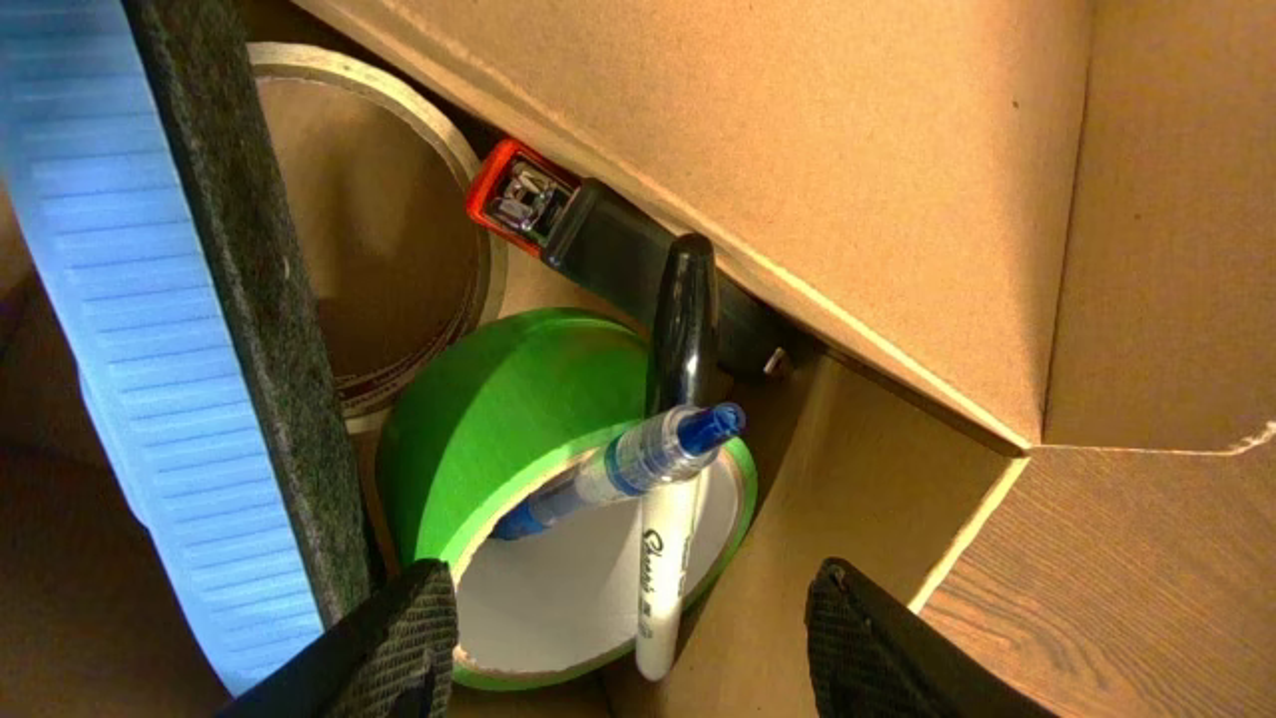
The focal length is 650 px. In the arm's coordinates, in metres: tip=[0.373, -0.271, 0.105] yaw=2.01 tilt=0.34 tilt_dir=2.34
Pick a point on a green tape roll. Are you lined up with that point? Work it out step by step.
Green tape roll: pixel (525, 397)
Where the gripper would land: (571, 463)
Offset right in the picture ≈ -0.006 m
Offset up in the picture ≈ 0.008 m
Picture right, in the arm's axes = (cos(yaw), sin(yaw)) = (cos(2.01), sin(2.01)) = (-0.425, 0.905)
Picture up, in the arm's axes = (-sin(yaw), cos(yaw)) = (-0.905, -0.425)
Move = offset right × picture right + offset up × picture up = -0.006 × (-0.425, 0.905) + 0.008 × (-0.905, -0.425) = (-0.005, -0.009) m
Target = tip + move = (0.373, -0.271) + (-0.005, -0.009) = (0.368, -0.280) m
Distance to move = √((-0.005)² + (-0.009)²) = 0.010 m
Lined up (within 0.02 m)? 0.010 < 0.02, so yes
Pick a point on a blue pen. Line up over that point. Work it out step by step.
Blue pen: pixel (658, 455)
Where the gripper would land: (571, 463)
Offset right in the picture ≈ 0.010 m
Offset up in the picture ≈ 0.011 m
Picture right, in the arm's axes = (cos(yaw), sin(yaw)) = (cos(2.01), sin(2.01)) = (-0.425, 0.905)
Picture up, in the arm's axes = (-sin(yaw), cos(yaw)) = (-0.905, -0.425)
Move = offset right × picture right + offset up × picture up = 0.010 × (-0.425, 0.905) + 0.011 × (-0.905, -0.425) = (-0.014, 0.004) m
Target = tip + move = (0.373, -0.271) + (-0.014, 0.004) = (0.359, -0.267) m
Distance to move = √((-0.014)² + 0.004²) = 0.015 m
Lined up before moving (within 0.02 m)? 0.015 < 0.02, so yes
